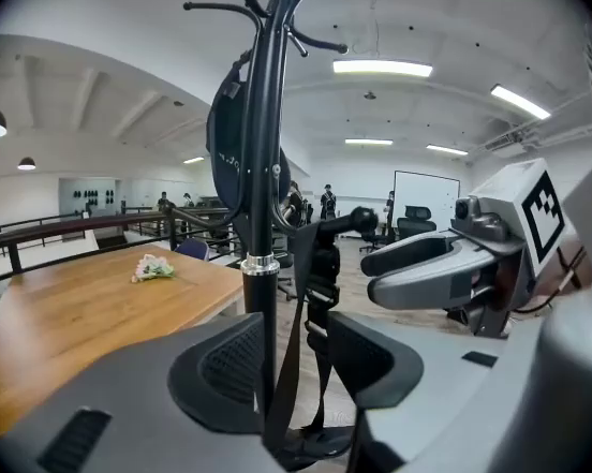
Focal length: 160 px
Q: camera to pixel (414,146) distance pls
Tell me briefly.
A: 3.99 meters.
Q: Of pixel (410,208) and pixel (398,107), which sits deeper in the scene? Answer in a sentence.
A: Pixel (398,107) is farther.
Q: quick q: pixel (373,165) farther from cam than pixel (255,262)? True or false?
A: true
Q: closest to cam between pixel (348,192) and pixel (167,276)? Answer in a sentence.
A: The closer one is pixel (167,276).
